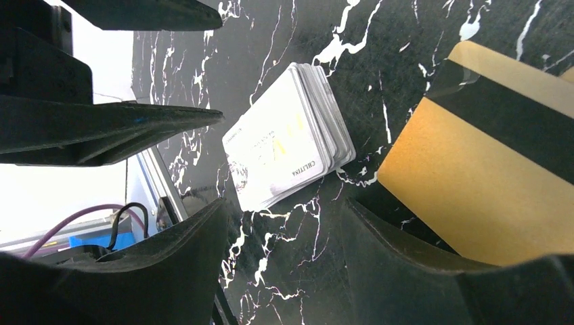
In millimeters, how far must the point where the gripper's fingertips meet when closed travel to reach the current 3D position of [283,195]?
24

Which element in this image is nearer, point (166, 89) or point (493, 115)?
point (493, 115)

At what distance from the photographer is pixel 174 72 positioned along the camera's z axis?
1.067 feet

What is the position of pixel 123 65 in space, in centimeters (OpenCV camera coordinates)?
(-26.6, -16.3, 47.3)

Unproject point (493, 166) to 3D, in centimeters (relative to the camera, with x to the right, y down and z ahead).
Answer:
(5.8, 0.0, 8.2)

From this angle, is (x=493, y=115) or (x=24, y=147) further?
(x=24, y=147)

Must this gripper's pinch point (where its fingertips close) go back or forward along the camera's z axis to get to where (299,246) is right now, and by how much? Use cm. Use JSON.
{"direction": "forward", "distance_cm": 3.9}

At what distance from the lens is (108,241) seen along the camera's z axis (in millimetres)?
556

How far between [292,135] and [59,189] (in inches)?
23.86

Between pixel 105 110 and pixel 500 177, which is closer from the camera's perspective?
pixel 500 177

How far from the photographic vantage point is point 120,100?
51.0 cm

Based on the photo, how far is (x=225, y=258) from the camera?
0.912 ft

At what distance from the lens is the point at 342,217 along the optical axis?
0.148 m

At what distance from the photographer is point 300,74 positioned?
0.145 metres

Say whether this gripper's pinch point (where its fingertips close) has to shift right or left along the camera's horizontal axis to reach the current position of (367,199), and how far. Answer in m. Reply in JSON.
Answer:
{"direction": "right", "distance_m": 0.041}

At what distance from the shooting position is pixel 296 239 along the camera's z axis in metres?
0.190

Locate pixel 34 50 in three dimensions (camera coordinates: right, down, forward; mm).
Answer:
(-119, -54, 136)

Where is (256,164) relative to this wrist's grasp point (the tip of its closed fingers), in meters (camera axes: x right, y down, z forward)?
(-0.017, -0.019, 0.029)

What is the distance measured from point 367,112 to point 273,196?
0.069 meters

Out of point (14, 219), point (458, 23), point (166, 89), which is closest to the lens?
point (458, 23)

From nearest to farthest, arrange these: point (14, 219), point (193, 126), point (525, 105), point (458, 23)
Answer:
point (525, 105) → point (458, 23) → point (193, 126) → point (14, 219)

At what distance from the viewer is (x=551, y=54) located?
84 mm

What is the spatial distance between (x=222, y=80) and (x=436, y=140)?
0.189 meters

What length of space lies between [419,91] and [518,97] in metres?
0.043

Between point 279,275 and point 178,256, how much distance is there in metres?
0.141

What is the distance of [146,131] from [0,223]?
0.611 meters

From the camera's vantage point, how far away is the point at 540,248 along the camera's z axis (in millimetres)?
76
